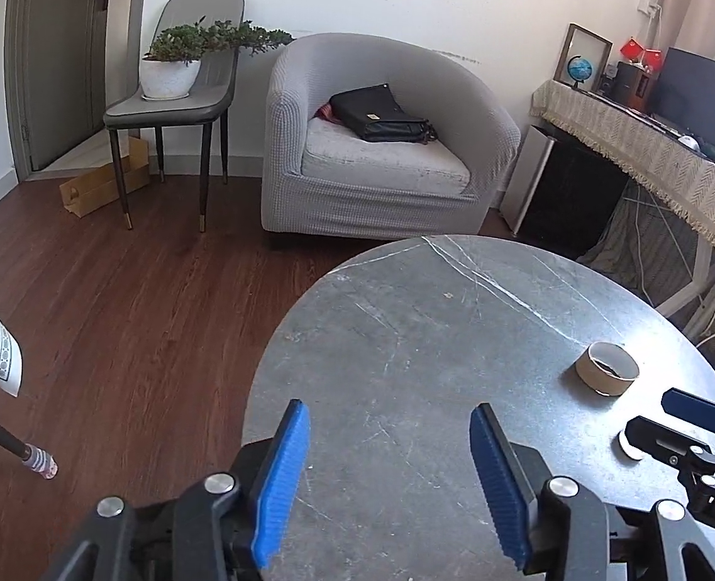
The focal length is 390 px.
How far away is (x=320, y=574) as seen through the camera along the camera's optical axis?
0.475 ft

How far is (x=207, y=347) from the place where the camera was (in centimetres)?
88.7

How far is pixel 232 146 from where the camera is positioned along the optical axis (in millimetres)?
1529

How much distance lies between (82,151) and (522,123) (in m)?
2.401

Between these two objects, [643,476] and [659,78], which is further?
[659,78]

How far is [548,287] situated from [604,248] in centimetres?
148.6

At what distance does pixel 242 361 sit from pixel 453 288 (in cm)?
66.8

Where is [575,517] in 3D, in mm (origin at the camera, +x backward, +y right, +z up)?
(-58, 42, -45)

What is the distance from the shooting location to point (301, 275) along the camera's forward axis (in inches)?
45.33

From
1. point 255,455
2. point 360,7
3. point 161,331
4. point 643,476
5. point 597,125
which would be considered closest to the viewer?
point 255,455

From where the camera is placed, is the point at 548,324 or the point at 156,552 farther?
the point at 548,324

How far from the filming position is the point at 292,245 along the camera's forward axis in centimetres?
125.7

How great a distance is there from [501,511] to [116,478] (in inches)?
31.17

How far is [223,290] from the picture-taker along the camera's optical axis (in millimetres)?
1050

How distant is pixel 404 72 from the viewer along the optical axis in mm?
1262

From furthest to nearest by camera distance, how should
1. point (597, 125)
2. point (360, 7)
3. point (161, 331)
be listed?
point (360, 7), point (597, 125), point (161, 331)

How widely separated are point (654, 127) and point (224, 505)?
1337 mm

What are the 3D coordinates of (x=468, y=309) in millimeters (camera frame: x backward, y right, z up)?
(-313, 92, -16)

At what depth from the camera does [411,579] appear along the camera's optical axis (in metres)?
0.147

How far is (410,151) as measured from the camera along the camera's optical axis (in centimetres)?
108.7

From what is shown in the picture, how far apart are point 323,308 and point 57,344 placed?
0.933 m

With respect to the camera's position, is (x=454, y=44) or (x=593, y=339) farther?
(x=454, y=44)

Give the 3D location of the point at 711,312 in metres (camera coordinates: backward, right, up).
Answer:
(-0.821, 1.091, -0.048)
